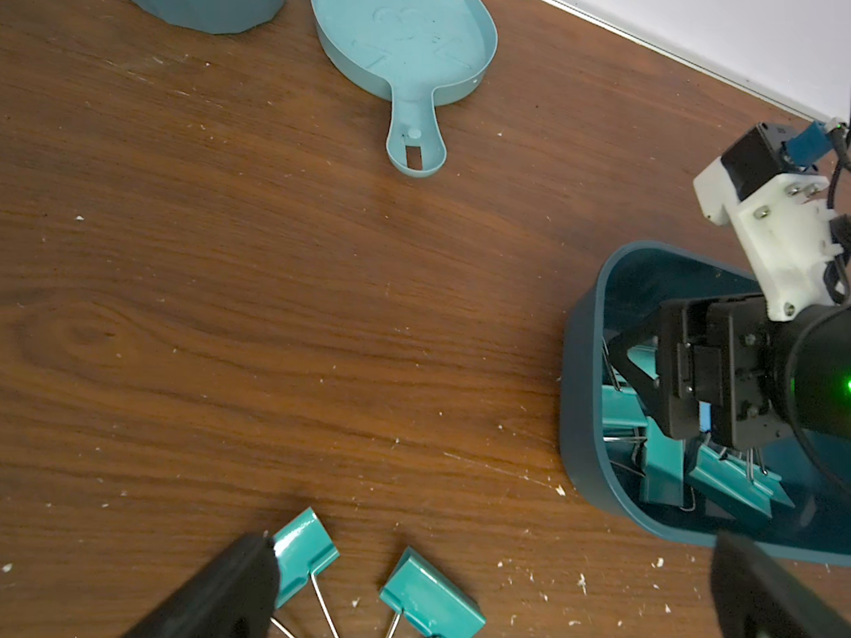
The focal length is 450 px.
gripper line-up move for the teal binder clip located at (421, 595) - 1.3 inches left / 6.1 inches down
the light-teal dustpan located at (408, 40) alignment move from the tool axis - 2.5 inches left / 3.3 inches up
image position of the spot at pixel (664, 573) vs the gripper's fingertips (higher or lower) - lower
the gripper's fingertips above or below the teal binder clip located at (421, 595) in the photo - above
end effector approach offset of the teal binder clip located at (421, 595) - 3.1 inches
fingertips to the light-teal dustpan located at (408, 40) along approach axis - 13.4 inches
